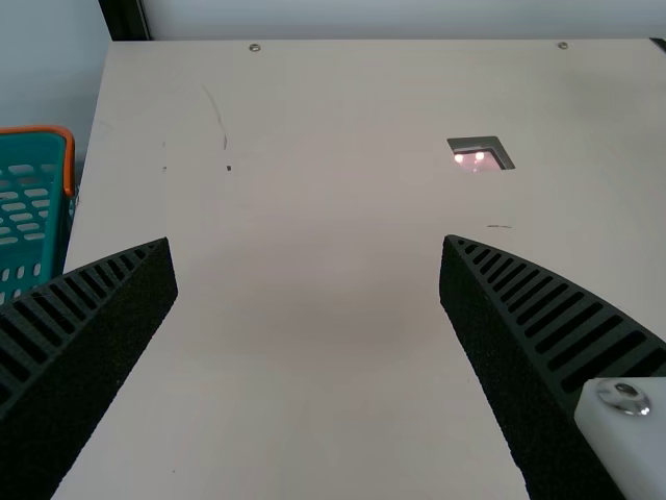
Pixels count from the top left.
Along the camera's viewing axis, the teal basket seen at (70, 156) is 40.4 cm out.
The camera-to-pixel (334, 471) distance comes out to 25.2 cm.
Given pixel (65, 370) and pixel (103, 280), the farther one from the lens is pixel (103, 280).
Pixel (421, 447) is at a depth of 26.5 cm.
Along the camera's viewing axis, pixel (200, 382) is 27.4 cm out.
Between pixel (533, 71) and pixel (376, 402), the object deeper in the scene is pixel (533, 71).
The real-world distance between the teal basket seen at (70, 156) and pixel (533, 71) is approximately 56.7 cm.
